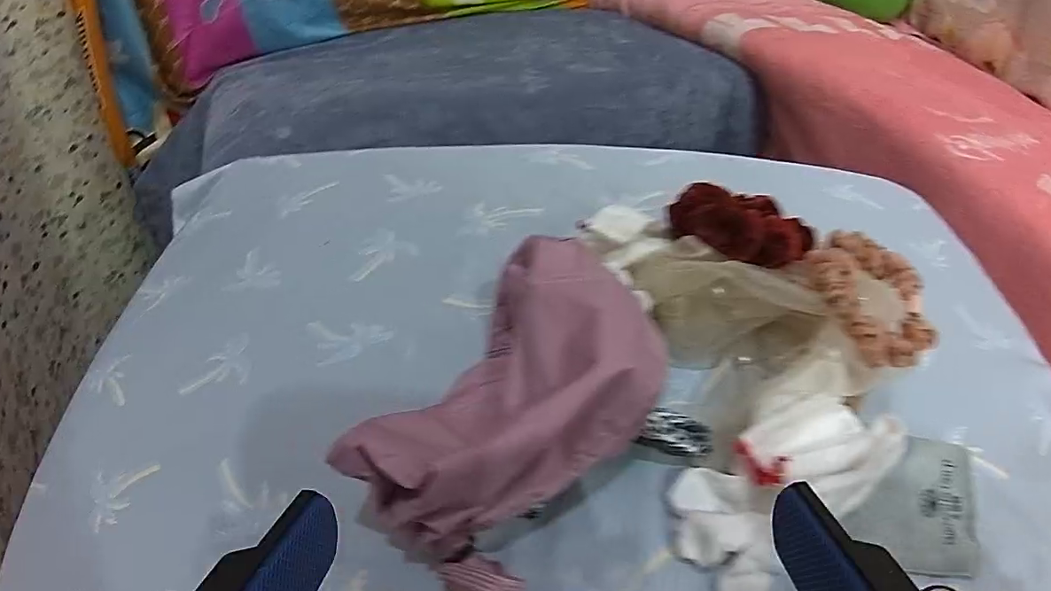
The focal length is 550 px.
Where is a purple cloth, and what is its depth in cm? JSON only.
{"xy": [570, 377], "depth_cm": 18.2}
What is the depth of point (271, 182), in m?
0.41
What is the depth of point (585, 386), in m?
0.17
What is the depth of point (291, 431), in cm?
24.1
